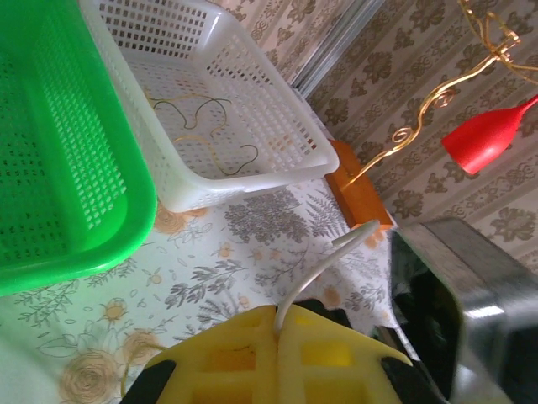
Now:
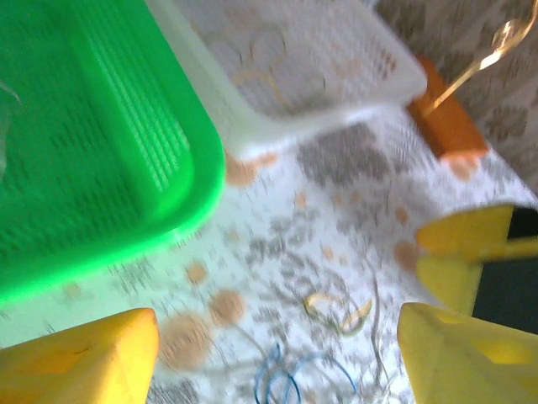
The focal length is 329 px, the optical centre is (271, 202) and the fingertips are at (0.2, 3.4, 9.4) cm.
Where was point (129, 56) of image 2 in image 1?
[80, 105]
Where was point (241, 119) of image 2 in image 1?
[177, 174]
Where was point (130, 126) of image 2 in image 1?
[71, 166]
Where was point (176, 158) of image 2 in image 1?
[111, 198]
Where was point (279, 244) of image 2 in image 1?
[199, 290]
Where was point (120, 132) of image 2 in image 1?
[60, 171]
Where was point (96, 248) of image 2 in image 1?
[11, 274]
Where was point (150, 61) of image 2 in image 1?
[100, 113]
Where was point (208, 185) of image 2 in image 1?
[138, 225]
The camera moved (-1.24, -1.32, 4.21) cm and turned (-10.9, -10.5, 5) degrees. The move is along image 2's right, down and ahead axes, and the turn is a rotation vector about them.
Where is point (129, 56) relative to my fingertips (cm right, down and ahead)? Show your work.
Match in image 1: (80, 105)
Lens distortion: small
Without the rotation = (80, 105) rotated by (10.9, 10.5, -5) degrees = (134, 59)
Disparity in x = 134 - 129 = 5 px, too small to triangulate
Estimated depth ≈ 27.0 cm
Right of the camera ≈ -11.9 cm
Down from the camera ≈ -12.1 cm
From the fingertips = (right, down, depth) - fingertips = (-11.9, -12.1, 27.0) - (0.2, 3.4, 9.4) = (-12.1, -15.5, 17.6) cm
If I closed now, would that point be between the fingertips? no
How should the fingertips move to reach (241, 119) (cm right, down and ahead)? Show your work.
Match in image 1: (177, 174)
Lens distortion: small
Without the rotation = (177, 174) rotated by (10.9, 10.5, -5) degrees = (233, 117)
Disparity in x = 233 - 241 = -8 px, too small to triangulate
Estimated depth ≈ 23.9 cm
Right of the camera = (x - centre x) · depth / focal length = (241 - 271) · 23.9 / 329 = -2.2 cm
Down from the camera = (y - centre y) · depth / focal length = (119 - 202) · 23.9 / 329 = -6.0 cm
From the fingertips = (right, down, depth) - fingertips = (-2.2, -6.0, 23.9) - (0.2, 3.4, 9.4) = (-2.4, -9.4, 14.5) cm
If I closed now, would that point be between the fingertips? no
